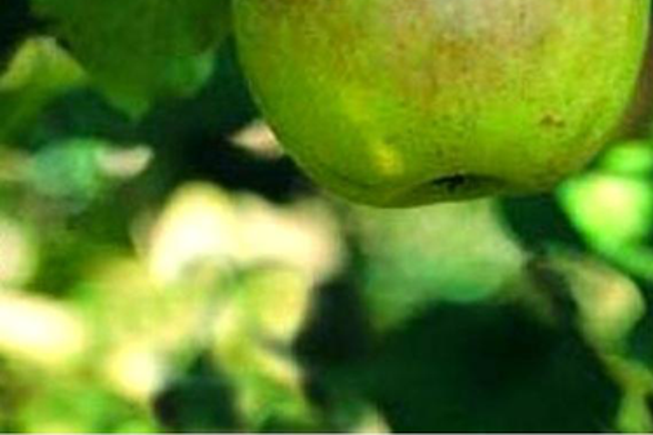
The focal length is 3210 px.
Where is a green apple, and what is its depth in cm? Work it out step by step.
Pixel: (439, 23)
Endpoints: (234, 16), (645, 26)
Size in pixels = √((645 - 234)² + (26 - 16)²) = 411 px
Actual size ≈ 7.5 cm
Depth = focal length × actual size / size in pixels = 3210 × 7.5 / 411 = 58.6 cm
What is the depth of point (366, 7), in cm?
58.1
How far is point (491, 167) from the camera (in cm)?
59.7
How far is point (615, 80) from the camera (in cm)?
60.5
